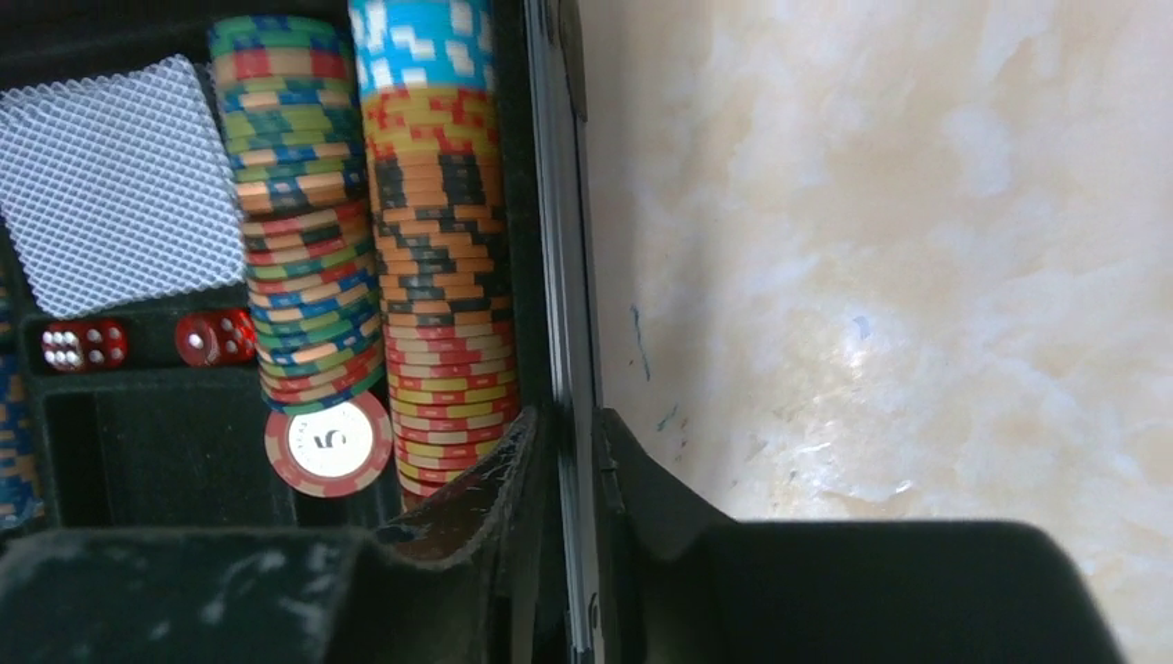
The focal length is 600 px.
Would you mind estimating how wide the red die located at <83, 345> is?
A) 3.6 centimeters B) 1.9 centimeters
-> B
